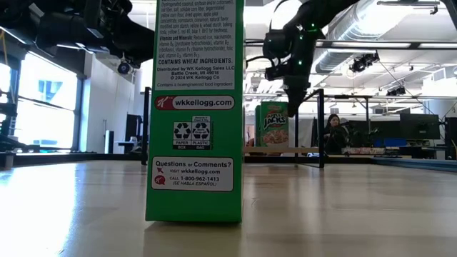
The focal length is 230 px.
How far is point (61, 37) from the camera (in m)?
0.39
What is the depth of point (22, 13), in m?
0.38
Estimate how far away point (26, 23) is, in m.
0.38
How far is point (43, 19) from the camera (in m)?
0.38
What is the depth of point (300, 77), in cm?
51.4
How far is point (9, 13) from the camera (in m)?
0.36
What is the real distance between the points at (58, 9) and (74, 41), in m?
0.08
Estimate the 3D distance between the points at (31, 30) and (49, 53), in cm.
4.3
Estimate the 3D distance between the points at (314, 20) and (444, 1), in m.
0.23
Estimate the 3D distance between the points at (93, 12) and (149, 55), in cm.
12.5
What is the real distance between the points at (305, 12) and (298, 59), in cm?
10.8
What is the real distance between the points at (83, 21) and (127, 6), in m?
0.14
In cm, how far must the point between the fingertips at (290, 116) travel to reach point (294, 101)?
4.1
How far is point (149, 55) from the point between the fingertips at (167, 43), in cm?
4.7
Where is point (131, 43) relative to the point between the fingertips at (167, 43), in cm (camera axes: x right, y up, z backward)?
-4.7, -1.5, 4.0
